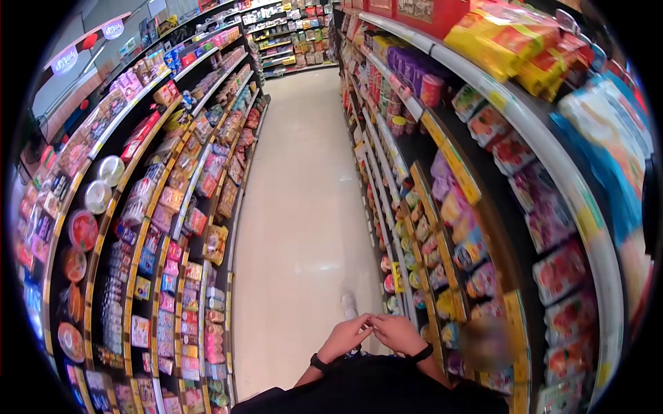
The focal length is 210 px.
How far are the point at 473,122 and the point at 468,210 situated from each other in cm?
23.0

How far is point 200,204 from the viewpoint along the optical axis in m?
1.556

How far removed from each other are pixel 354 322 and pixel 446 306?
33.8 centimetres

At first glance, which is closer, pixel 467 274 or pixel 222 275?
pixel 467 274

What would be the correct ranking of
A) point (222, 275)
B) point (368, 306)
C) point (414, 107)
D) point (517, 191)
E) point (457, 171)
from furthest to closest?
point (222, 275), point (368, 306), point (414, 107), point (457, 171), point (517, 191)

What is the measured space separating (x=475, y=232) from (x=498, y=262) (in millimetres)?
136

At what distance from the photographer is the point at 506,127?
1.176 feet

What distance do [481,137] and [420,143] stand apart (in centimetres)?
49.9

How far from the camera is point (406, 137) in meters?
0.921

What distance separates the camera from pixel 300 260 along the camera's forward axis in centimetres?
191.0

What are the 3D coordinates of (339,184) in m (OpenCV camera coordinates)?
(0.025, -0.229, 2.032)

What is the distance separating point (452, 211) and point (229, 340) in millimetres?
1762

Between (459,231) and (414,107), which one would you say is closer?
(459,231)

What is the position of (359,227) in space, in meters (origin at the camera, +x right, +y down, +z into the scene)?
(0.205, 0.172, 1.851)

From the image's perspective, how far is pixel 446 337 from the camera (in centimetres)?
54.0

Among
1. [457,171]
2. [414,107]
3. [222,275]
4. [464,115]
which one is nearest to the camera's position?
[457,171]

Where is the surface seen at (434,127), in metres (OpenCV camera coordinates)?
(0.263, -0.216, 0.499)

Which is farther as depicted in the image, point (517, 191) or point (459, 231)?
point (459, 231)

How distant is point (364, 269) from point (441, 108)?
4.538 ft

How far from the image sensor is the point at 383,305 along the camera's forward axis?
4.497ft

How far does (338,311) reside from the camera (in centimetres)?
148.1

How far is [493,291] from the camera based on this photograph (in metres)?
0.354

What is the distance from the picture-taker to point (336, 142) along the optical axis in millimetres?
2331
